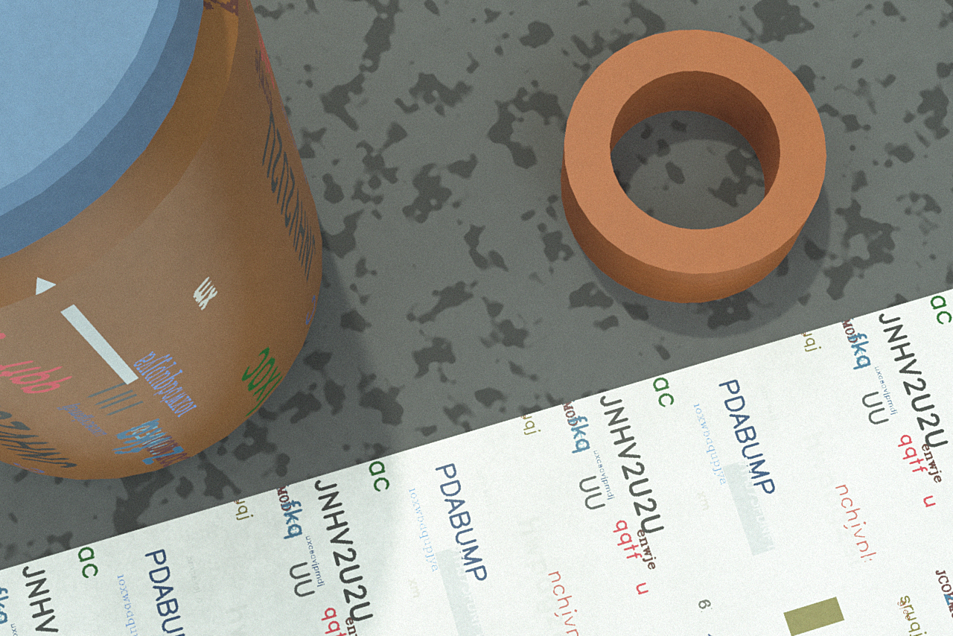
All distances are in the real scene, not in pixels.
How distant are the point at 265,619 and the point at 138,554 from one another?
0.089ft

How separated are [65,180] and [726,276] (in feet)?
0.49

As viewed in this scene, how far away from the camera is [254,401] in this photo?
0.30m

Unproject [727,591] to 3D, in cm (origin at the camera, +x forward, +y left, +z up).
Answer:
(30.5, -4.6, -5.1)

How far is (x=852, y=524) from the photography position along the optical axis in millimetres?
308

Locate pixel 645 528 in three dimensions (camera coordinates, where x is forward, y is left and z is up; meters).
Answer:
(0.309, -0.032, -0.039)

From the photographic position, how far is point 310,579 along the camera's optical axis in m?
0.31

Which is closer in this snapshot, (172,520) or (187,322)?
(187,322)

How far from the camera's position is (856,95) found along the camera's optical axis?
0.33m

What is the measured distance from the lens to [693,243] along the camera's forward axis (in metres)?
0.30

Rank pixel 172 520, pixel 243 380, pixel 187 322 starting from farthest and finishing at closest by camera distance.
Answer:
pixel 172 520, pixel 243 380, pixel 187 322

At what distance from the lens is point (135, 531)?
0.31 meters

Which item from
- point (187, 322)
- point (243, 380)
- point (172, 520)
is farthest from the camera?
point (172, 520)

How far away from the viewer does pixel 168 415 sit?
0.28 meters

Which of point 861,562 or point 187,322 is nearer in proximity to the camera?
point 187,322

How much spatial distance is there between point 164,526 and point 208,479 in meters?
0.01

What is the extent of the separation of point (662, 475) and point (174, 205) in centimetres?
13.0

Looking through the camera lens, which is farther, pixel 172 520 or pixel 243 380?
pixel 172 520

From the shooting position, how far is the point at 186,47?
20.4 cm

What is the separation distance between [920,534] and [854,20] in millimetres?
106

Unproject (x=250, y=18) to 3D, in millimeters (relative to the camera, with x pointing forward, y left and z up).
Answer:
(230, 32, 42)

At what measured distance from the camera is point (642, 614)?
304mm

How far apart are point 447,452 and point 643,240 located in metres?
0.06
